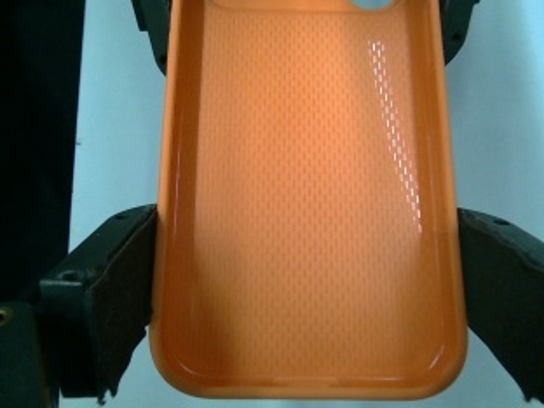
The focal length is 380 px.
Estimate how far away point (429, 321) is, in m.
0.089
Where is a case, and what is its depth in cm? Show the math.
Position in the image: (307, 206)
Endpoints: (159, 194), (454, 194)
Apparent size = 454 - 159 = 295 px
True size ~ 6.9 cm
Depth = focal length * true size / apparent size = 380 * 6.9 / 295 = 8.9 cm
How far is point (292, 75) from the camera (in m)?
0.105
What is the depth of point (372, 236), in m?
0.094
